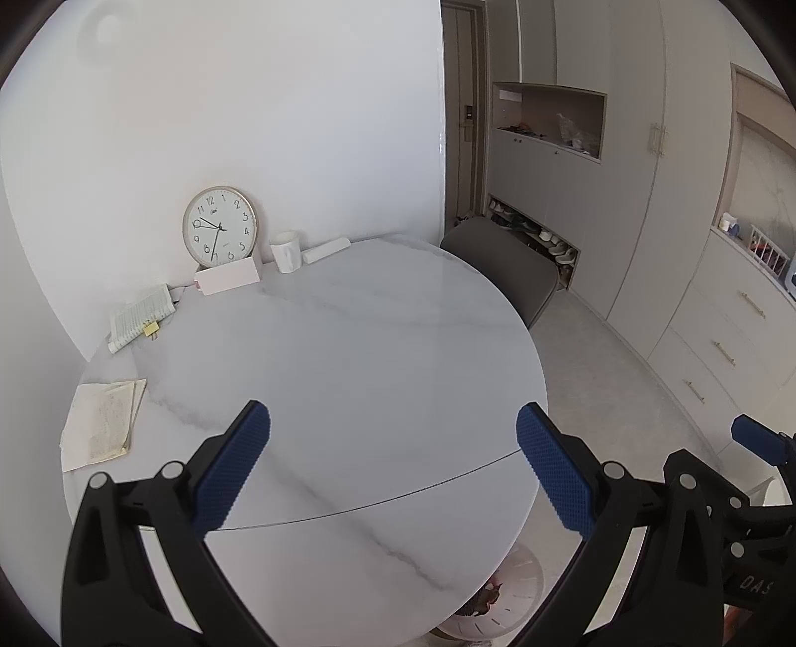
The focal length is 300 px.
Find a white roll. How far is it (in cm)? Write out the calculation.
Location: (326, 249)
Opposite edges: (302, 259), (350, 241)
Span in the image = √((350 - 302)² + (259 - 241)²) = 51 px
Actual span ≈ 15.6 cm
Distance from the camera = focal length · actual span / span in the image = 300 · 15.6 / 51 = 91.8 cm
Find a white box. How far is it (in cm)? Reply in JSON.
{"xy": [229, 276], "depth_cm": 78.0}
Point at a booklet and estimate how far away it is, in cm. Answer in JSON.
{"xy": [142, 316], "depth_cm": 68.2}
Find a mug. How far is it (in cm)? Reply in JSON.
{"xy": [286, 252], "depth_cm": 79.5}
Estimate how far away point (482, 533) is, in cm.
31.0
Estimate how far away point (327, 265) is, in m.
0.835
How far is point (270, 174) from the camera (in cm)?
75.1
